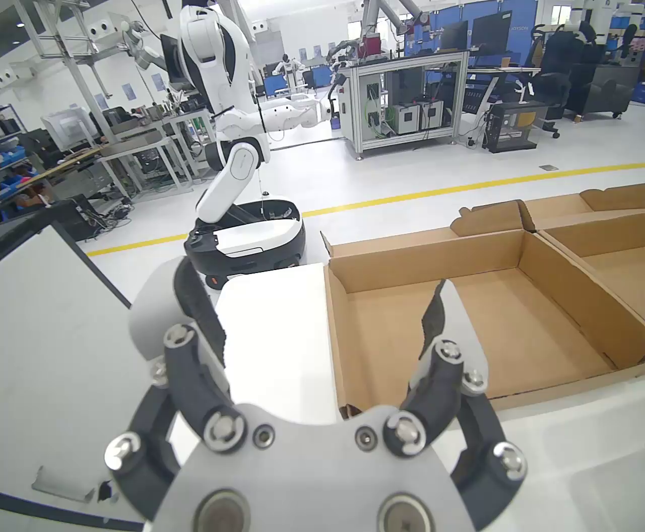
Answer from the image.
For this image, determine the depth of the surface at (69, 118). No need to be exact. Answer: 10 feet
For this image, determine the depth of the surface at (93, 227). No need to be exact. Answer: 9 feet
For this image, determine the depth of the surface at (73, 45). No need to be exact. Answer: 10 feet
For this image, determine the depth of the surface at (231, 277). No need to be exact. Answer: 5 feet
For this image, determine the depth of the surface at (71, 220). No need to be exact. Answer: 9 feet
For this image, determine the depth of the surface at (524, 50). No need to be exact. Answer: 10 feet
Say how far the surface at (73, 45) is from the surface at (69, 118). No need to be exact. Answer: 4 feet
Is the surface at (515, 269) less than 3 feet from the camera? Answer: Yes
